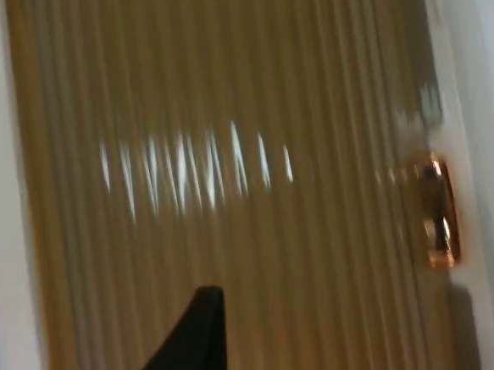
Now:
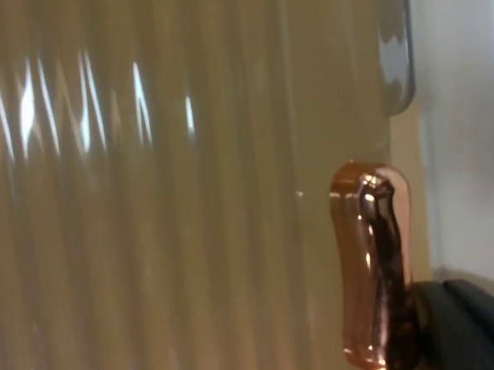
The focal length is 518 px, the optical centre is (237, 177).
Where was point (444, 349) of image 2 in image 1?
on the gripper
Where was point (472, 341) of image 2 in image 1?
on the gripper
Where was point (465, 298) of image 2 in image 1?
on the gripper
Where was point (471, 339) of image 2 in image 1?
on the gripper
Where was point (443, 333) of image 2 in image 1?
on the gripper
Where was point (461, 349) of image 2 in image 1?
on the gripper
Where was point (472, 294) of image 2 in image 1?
on the gripper
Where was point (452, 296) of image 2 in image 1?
on the gripper
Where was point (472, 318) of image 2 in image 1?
on the gripper
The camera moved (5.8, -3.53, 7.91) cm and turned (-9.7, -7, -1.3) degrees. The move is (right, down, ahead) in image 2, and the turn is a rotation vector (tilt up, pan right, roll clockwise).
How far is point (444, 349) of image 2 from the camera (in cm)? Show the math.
Same point in image 1: it moves with the camera, so can't triangulate
Estimated depth ≈ 8.9 cm
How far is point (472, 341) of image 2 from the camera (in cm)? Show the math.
Same point in image 1: it moves with the camera, so can't triangulate
Estimated depth ≈ 9.0 cm
